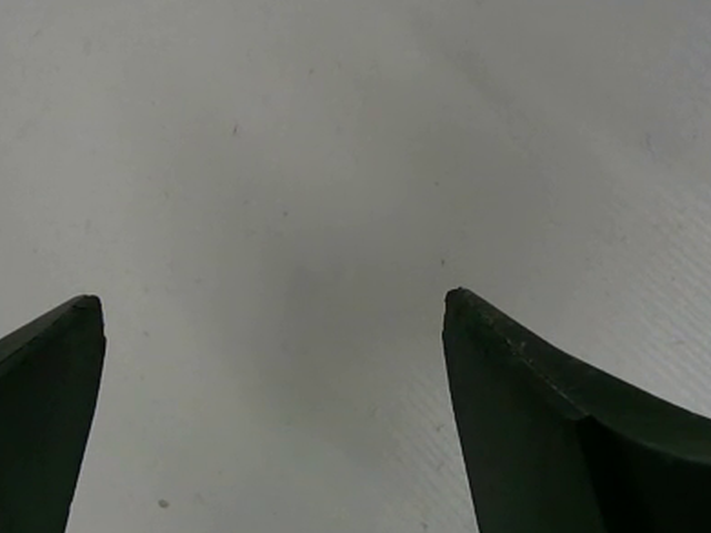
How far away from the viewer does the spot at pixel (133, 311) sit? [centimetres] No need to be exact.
31 cm.
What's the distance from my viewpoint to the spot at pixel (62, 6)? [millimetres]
Approximately 304 mm.
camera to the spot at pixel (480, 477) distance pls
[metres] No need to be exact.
The depth is 0.13 m.
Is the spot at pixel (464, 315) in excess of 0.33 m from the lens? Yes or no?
No.
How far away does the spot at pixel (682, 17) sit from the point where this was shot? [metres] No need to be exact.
It's roughly 0.20 m from the lens.
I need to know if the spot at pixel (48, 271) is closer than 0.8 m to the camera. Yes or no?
Yes.
